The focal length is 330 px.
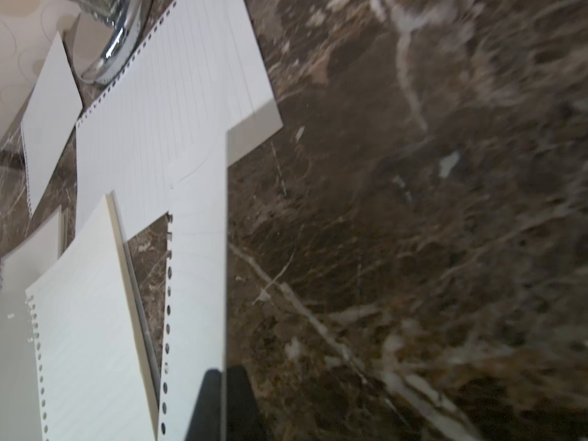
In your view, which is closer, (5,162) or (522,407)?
(522,407)

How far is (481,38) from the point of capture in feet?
0.428

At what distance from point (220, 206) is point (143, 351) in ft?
0.342

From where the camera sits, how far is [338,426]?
5.29 inches

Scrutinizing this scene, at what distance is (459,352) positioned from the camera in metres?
0.119

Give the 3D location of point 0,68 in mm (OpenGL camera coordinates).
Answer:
(-543, 264, -486)

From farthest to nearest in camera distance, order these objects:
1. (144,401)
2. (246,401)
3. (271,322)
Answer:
(144,401) → (271,322) → (246,401)

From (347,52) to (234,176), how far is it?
82 mm

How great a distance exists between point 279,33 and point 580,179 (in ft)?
0.478

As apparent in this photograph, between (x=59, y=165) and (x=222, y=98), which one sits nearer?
(x=222, y=98)

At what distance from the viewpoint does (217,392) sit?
0.081 metres

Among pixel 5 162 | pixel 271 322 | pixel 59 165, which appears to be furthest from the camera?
pixel 5 162

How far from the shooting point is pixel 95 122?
310 millimetres

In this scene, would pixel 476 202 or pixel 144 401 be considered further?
pixel 144 401

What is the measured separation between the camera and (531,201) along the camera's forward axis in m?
0.116

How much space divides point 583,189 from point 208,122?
6.87 inches

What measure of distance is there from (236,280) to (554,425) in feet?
0.393

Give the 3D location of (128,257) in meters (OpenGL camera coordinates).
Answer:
(-0.129, -0.027, -0.232)

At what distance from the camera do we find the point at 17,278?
1.141 ft

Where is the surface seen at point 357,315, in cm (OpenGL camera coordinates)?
(2.3, -3.4, -13.7)

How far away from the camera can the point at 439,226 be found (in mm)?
128

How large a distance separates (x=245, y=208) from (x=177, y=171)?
2.84 inches

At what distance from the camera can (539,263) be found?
113mm
